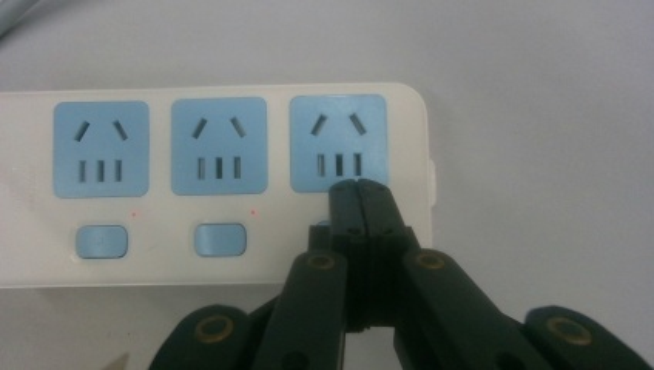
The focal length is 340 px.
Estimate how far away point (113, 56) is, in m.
0.15
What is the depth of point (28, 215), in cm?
11.7
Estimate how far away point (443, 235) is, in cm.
14.6
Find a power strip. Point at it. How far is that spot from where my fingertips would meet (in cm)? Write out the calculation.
Where the fingertips would meet: pixel (352, 204), depth ≈ 11.2 cm
Power strip: pixel (167, 181), depth ≈ 11.7 cm
Ahead = object depth − fingertip depth = 11.7 − 11.2 = 0.5 cm
Right of the fingertips ≈ -6.5 cm
Down from the fingertips ≈ -0.8 cm
Total distance = √(ahead² + right² + down²) = √(0.5² + (-6.5)² + (-0.8)²) = 6.6 cm
